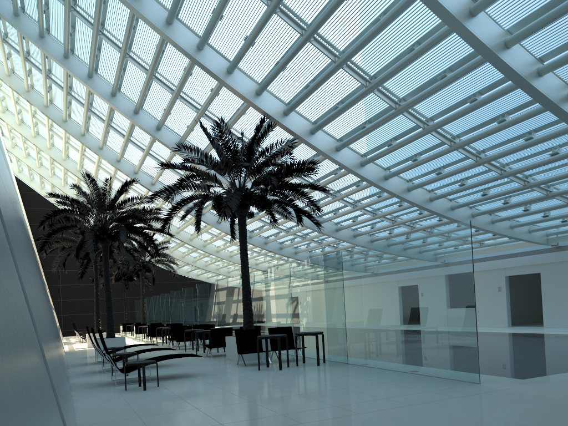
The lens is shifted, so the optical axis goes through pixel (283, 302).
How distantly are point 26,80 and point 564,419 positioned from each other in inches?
942

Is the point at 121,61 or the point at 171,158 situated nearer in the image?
the point at 121,61

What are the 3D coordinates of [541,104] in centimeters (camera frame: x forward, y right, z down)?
(981, 522, -403)

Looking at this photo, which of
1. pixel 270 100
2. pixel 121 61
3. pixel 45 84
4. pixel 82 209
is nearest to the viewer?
pixel 270 100

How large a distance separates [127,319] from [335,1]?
108 ft

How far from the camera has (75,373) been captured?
12395mm

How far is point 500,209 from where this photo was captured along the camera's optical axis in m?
15.9

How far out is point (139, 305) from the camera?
3964 centimetres

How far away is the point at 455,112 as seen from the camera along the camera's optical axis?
1145 centimetres

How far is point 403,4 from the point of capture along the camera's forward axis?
9.15 m

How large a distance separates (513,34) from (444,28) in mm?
1275

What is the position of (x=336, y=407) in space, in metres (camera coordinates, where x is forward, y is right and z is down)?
(6.56, 0.71, 1.42)

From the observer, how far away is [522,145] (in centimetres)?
1189

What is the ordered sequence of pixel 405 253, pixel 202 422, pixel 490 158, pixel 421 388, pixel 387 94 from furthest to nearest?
pixel 490 158
pixel 387 94
pixel 405 253
pixel 421 388
pixel 202 422

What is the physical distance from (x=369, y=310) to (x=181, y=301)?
58.3ft

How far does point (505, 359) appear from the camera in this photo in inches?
433

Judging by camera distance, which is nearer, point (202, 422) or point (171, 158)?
point (202, 422)

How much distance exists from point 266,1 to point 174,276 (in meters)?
23.2

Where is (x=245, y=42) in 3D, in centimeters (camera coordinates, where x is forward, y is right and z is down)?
(1200, -96, -645)

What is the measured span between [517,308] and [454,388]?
17.8 meters

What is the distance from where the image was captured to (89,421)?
259 inches

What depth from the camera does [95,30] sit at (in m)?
14.7

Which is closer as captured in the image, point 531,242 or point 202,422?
point 202,422
